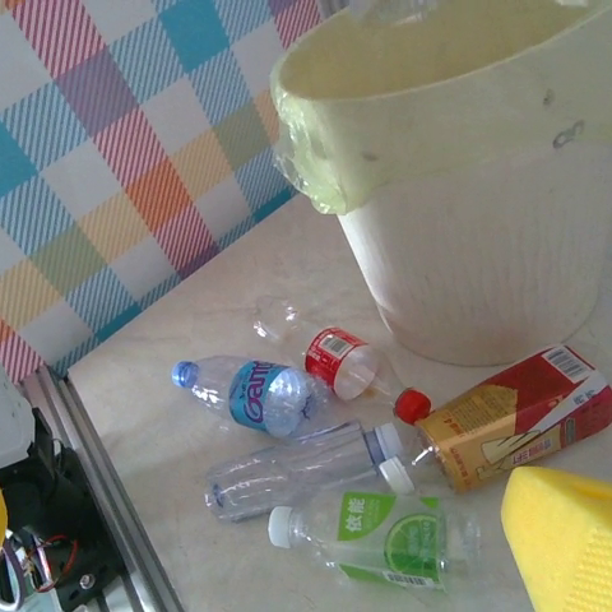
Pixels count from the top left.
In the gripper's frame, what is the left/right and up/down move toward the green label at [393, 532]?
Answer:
Jog 10.6 centimetres to the right and 23.5 centimetres down.
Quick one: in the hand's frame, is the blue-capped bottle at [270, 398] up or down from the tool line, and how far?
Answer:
The up/down move of the end effector in its own frame that lines it up with the blue-capped bottle at [270, 398] is 21.9 centimetres down.
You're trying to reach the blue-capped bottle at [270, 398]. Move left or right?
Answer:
Should be right.
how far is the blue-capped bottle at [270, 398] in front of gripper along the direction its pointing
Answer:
Around 32.8 centimetres forward.
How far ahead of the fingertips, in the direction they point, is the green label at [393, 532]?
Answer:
18.6 centimetres along the approach axis.
